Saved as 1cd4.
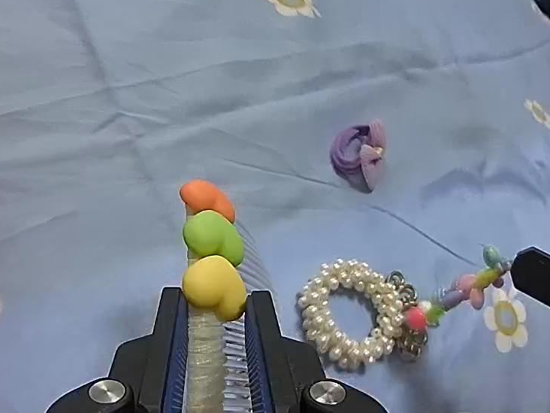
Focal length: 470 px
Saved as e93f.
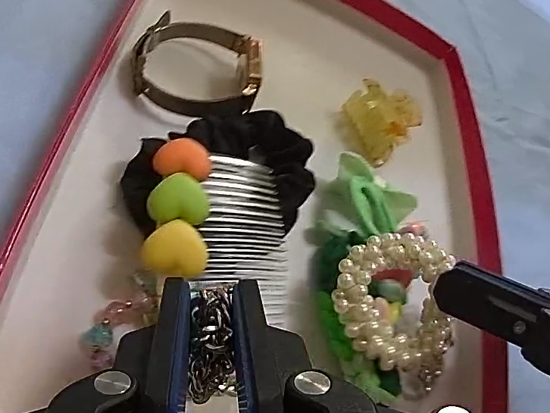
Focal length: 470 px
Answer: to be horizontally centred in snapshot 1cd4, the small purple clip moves left.
